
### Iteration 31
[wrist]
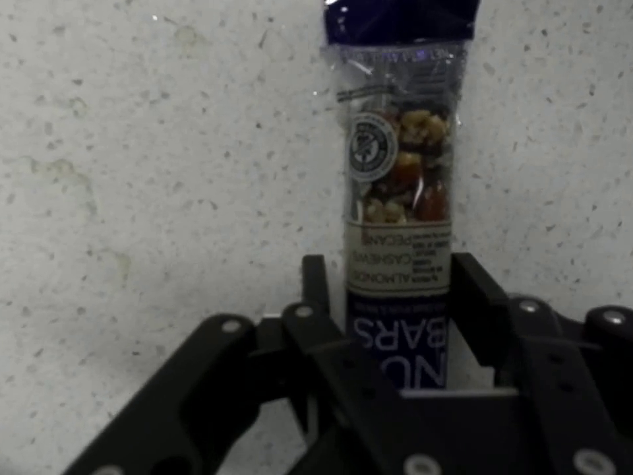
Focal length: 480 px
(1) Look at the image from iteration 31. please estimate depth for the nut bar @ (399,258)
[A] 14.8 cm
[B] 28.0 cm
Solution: A

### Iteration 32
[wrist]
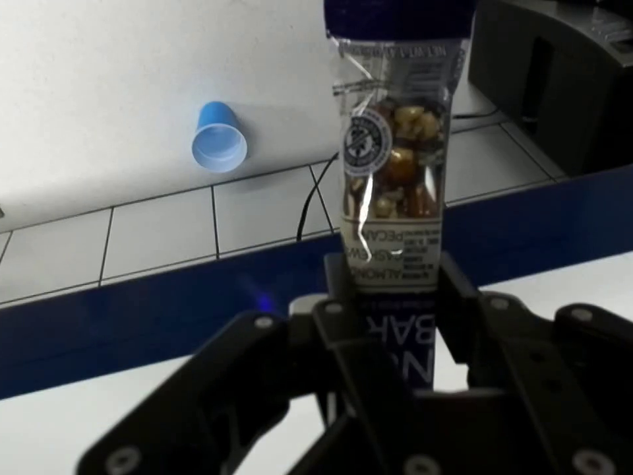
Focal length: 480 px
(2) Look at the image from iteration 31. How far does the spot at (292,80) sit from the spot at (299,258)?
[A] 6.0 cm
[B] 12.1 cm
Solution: A
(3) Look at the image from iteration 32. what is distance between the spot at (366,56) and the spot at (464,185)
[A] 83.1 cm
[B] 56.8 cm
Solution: A

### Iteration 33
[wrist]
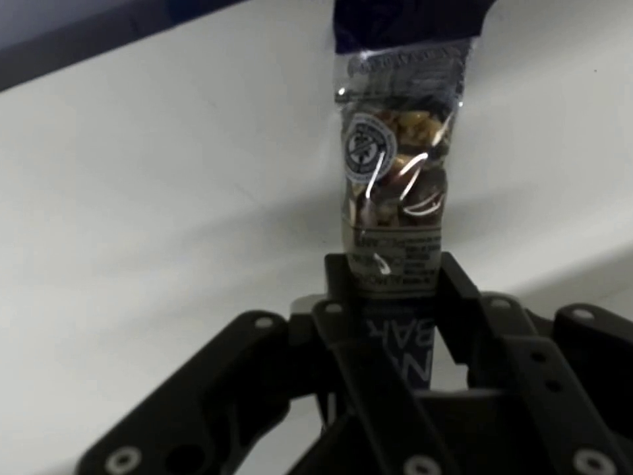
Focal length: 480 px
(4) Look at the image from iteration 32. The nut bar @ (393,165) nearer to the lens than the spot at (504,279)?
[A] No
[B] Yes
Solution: B
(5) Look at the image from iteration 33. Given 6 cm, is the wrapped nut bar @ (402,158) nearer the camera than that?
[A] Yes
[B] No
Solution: B
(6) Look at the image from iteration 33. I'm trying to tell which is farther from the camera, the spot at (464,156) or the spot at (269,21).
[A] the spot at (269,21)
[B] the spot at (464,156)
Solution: B
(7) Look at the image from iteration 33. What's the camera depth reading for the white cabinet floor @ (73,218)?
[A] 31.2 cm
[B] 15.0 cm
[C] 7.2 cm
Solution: B
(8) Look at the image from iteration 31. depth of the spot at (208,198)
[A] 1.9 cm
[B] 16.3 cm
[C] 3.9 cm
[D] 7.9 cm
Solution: B
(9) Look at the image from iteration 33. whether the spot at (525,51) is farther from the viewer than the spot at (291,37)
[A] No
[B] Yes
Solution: B
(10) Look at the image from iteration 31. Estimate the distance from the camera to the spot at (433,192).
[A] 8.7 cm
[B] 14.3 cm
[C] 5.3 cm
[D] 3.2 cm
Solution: B
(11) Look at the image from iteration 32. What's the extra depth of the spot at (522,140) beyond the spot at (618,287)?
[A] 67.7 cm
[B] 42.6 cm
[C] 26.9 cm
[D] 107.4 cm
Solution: A
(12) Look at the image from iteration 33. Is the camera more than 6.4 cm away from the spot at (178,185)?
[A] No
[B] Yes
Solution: B
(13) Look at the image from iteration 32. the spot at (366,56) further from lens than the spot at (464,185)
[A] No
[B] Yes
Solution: A
